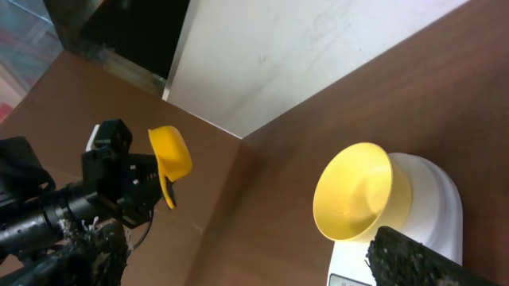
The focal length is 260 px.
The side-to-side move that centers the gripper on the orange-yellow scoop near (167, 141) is ninety-three millimetres to the left.
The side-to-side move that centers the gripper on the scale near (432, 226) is one hundred seventy-two millimetres to the right.
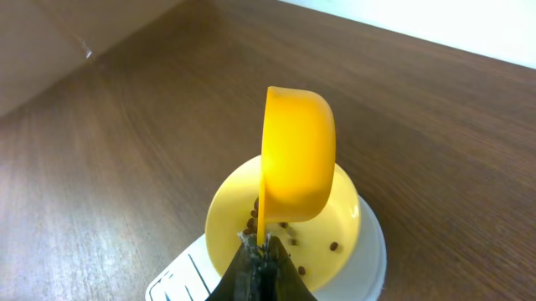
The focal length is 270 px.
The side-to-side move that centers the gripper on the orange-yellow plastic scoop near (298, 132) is twelve millimetres to the right.
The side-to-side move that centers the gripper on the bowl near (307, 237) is thirty-five millimetres to the right.
